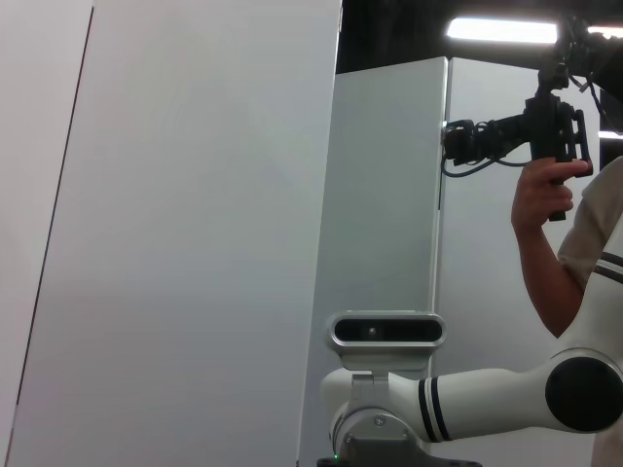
Which sits closer to the camera, point (497, 361) or point (213, 89), in this frame?
(a) point (213, 89) (b) point (497, 361)
Answer: a
How far is point (203, 241) from where the picture was taken?
(a) 50.4 centimetres (b) 87.4 centimetres
Answer: b
Please tell me the depth of point (22, 405) as seen from the camera.
(a) 43.7 centimetres (b) 23.7 centimetres (c) 80.8 centimetres
Answer: c
Tell me the distance from the viewpoint to point (439, 61).
(a) 75.0 centimetres (b) 139.3 centimetres
Answer: b
